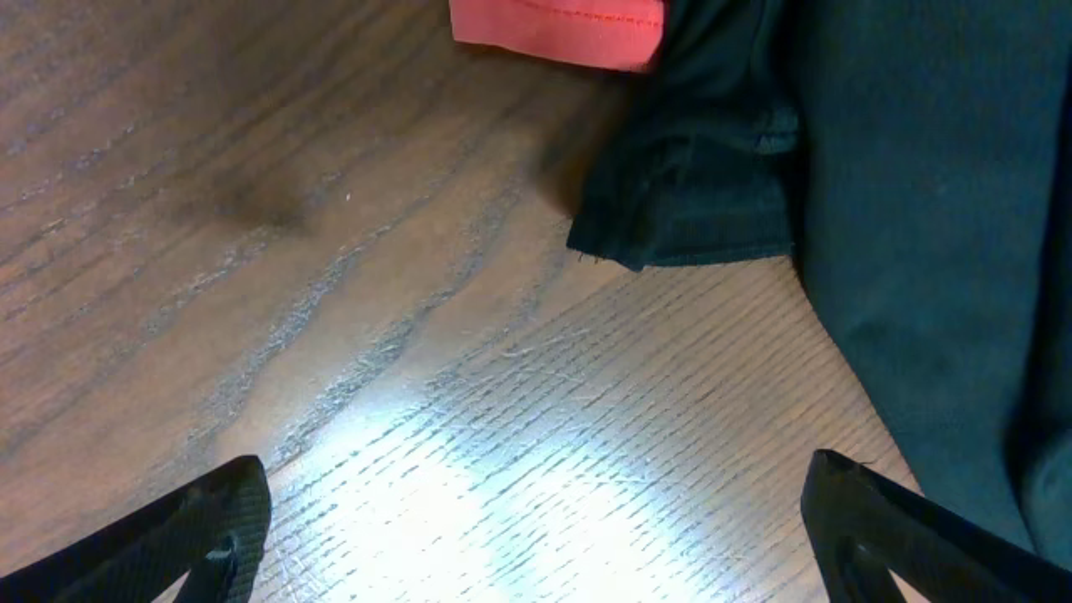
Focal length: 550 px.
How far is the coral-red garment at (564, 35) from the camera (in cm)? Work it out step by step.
Real span ≈ 5.4 cm
Edge pixels: (454, 35), (660, 35)
Span in the image = 660 - 454 = 206 px
Depth = focal length · real span / span in the image = 550 · 5.4 / 206 = 14.4 cm
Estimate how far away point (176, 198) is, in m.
0.143
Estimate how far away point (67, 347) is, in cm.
14.5
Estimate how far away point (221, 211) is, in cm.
14.6
